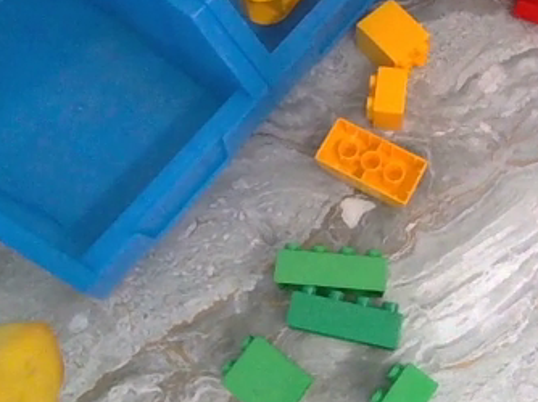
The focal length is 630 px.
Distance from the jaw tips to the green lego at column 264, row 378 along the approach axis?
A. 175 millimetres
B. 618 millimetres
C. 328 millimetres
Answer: A. 175 millimetres
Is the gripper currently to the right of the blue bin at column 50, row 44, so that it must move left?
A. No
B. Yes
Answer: B. Yes
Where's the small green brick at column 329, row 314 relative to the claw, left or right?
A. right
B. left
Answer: B. left
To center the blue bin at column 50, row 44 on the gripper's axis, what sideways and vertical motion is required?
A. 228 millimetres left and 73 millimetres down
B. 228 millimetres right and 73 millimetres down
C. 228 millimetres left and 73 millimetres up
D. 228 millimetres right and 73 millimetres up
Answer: A. 228 millimetres left and 73 millimetres down
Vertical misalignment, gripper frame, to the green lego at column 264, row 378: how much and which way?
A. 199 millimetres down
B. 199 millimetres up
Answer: A. 199 millimetres down
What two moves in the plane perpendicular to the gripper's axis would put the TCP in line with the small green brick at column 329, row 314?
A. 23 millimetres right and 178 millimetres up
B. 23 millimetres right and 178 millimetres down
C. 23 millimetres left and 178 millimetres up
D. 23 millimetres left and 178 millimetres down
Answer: D. 23 millimetres left and 178 millimetres down
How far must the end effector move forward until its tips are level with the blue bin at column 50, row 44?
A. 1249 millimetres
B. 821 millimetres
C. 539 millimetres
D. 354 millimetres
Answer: D. 354 millimetres
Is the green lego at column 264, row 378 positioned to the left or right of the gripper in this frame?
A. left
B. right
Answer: A. left
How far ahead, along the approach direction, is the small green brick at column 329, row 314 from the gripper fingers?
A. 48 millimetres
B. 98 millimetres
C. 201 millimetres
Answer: C. 201 millimetres
